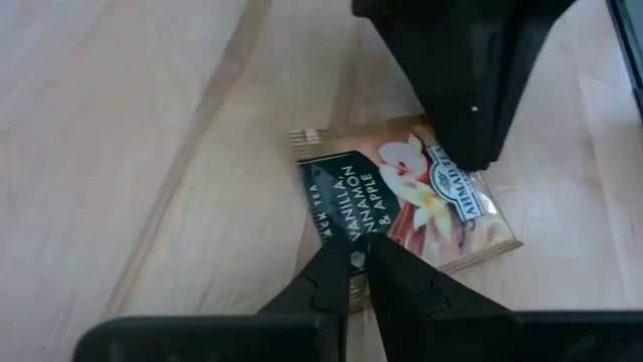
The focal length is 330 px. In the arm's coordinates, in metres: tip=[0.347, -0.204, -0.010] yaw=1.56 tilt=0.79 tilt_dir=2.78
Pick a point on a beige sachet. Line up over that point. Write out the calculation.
Beige sachet: pixel (408, 201)
Where the gripper would land: (354, 241)
Error right in the picture ≈ 0.018 m
Error up in the picture ≈ 0.013 m
Picture right, in the arm's axes = (cos(yaw), sin(yaw)) = (cos(1.56), sin(1.56)) = (0.011, 1.000)
Picture up, in the arm's axes = (-sin(yaw), cos(yaw)) = (-1.000, 0.011)
Move = error right * picture right + error up * picture up = 0.018 * (0.011, 1.000) + 0.013 * (-1.000, 0.011) = (-0.013, 0.018) m
New position = tip + move = (0.347, -0.204) + (-0.013, 0.018) = (0.334, -0.186) m
Length of the move = sqrt((-0.013)^2 + 0.018^2) = 0.022 m
Already lined up (within 0.02 m)? 0.022 >= 0.02, so no
